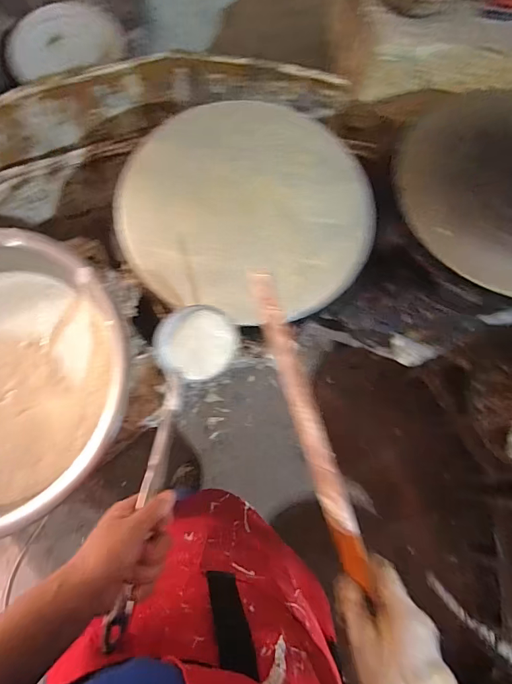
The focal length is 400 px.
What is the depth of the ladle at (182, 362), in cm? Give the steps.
Edges: (233, 322), (101, 646)
True size: about 36.8 cm
Size in the image = sqrt((233 - 101)^2 + (646 - 322)^2) = 350 px
Distance = focal length * true size / size in the image = 400 * 36.8 / 350 = 42.1 cm
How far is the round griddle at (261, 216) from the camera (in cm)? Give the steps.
Edges: (112, 212), (375, 212)
True size: about 40.8 cm
Size in the image = 375 - 112 = 263 px
Distance = focal length * true size / size in the image = 400 * 40.8 / 263 = 62.1 cm
